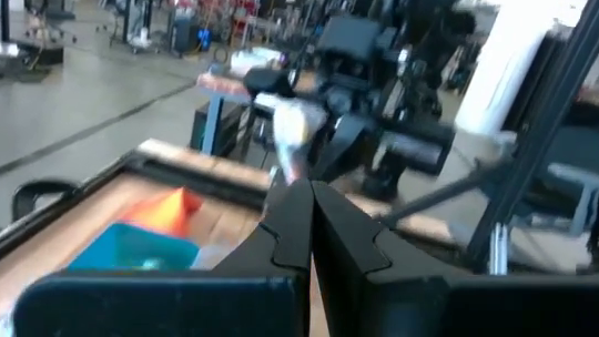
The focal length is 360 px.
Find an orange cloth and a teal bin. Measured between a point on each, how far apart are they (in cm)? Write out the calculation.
Orange cloth: pixel (161, 214), depth ≈ 54.9 cm
Teal bin: pixel (127, 247), depth ≈ 50.0 cm
Offset in the image plane ≈ 5.0 cm
Depth offset = 54.9 - 50.0 = 4.9 cm
Distance = √(offset in the image plane² + depth offset²) = √(5.0² + 4.9²) = 7.0 cm
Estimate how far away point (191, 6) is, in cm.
542.5
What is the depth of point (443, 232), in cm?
78.1
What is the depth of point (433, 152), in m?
0.283
